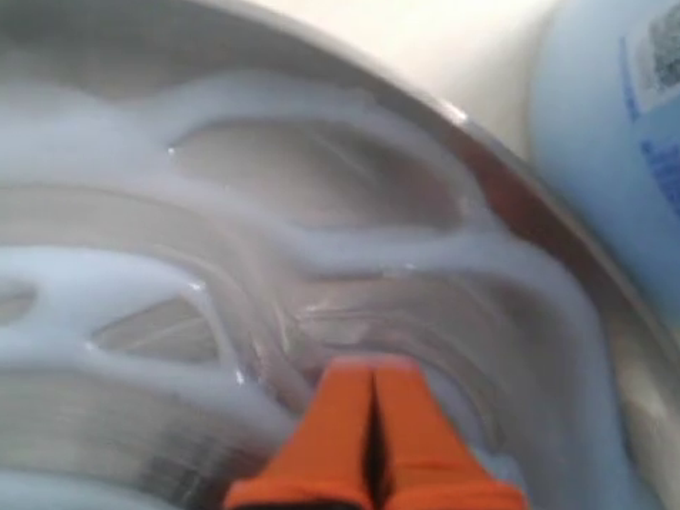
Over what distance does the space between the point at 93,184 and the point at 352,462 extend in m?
0.068

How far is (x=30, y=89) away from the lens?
0.397 feet

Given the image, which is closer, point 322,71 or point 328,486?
point 328,486

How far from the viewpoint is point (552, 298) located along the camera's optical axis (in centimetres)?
12.9

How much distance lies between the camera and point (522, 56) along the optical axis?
0.457 feet

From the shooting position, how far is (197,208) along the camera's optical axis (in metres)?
0.125

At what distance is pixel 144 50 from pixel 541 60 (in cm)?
7.4

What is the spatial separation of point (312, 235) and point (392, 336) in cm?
2.4

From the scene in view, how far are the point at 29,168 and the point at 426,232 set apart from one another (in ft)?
0.229

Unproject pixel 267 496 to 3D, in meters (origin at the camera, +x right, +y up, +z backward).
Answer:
(-0.008, -0.026, -0.077)

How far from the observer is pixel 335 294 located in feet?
0.417

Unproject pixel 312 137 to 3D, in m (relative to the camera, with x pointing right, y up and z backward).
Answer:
(-0.005, 0.022, -0.128)

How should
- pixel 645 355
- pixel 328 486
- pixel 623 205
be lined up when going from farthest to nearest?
pixel 645 355
pixel 623 205
pixel 328 486

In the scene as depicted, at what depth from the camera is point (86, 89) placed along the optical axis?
12.2cm

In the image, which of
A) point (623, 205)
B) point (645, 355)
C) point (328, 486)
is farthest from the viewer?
point (645, 355)

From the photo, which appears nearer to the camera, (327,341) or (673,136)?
(673,136)

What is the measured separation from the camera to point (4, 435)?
0.117 metres

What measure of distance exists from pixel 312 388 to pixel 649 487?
2.66 inches

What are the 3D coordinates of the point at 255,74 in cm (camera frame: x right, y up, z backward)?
(-1.5, 3.3, -12.7)

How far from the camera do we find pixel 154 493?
4.71 inches

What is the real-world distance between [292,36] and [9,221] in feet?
0.191

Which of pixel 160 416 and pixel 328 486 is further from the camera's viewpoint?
pixel 160 416

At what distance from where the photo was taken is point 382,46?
0.135 metres
